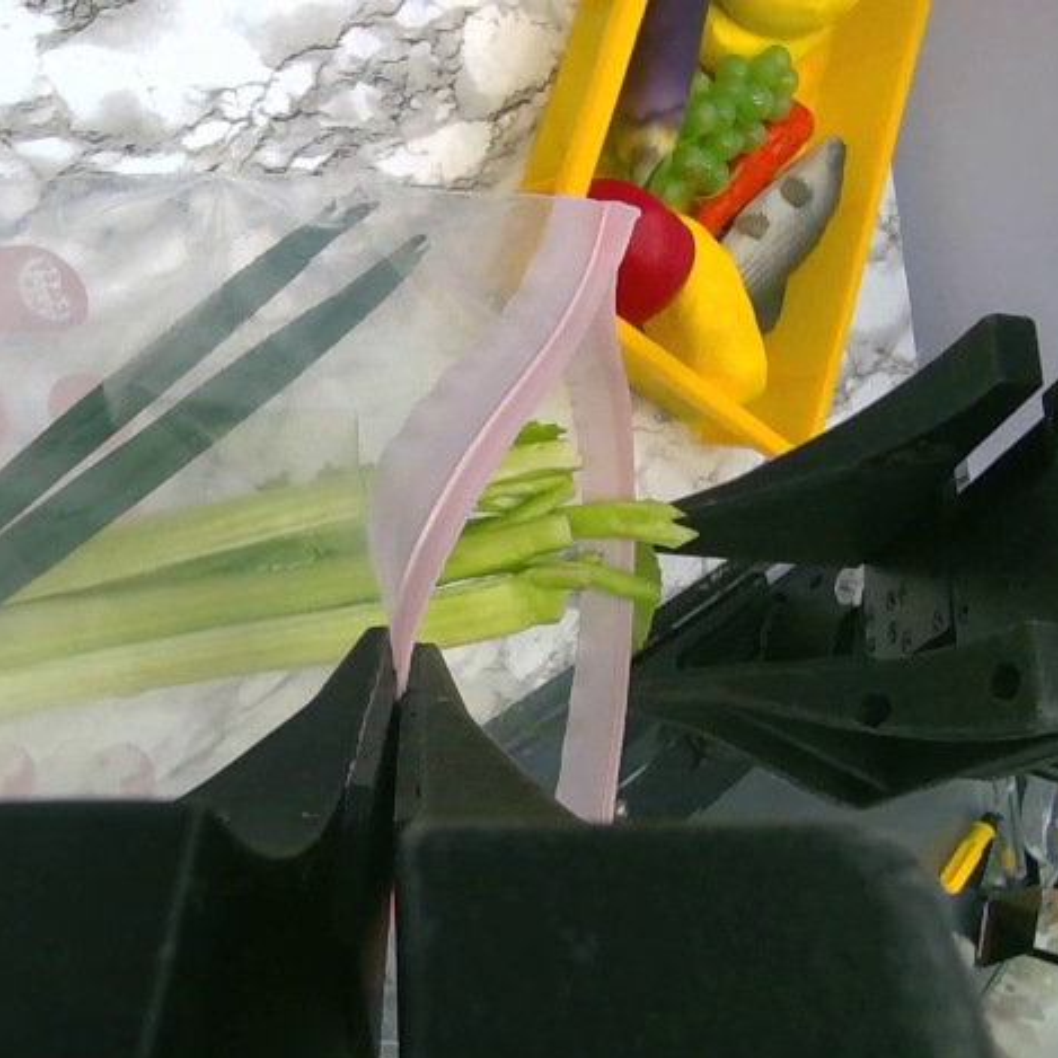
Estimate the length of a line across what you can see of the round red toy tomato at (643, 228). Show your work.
True size ~ 6.2 cm
Opposite edges: (633, 184), (663, 309)
Size in the image = sqrt((663 - 633)**2 + (309 - 184)**2) = 129 px
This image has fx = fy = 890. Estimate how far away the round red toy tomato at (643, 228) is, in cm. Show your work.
Distance from the camera = focal length * true size / size in the image = 890 * 6.2 / 129 = 42.8 cm
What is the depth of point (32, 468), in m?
0.34
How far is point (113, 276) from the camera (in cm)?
35.4
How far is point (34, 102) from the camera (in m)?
0.33
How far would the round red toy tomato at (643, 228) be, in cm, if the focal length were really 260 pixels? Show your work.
Distance from the camera = focal length * true size / size in the image = 260 * 6.2 / 129 = 12.5 cm
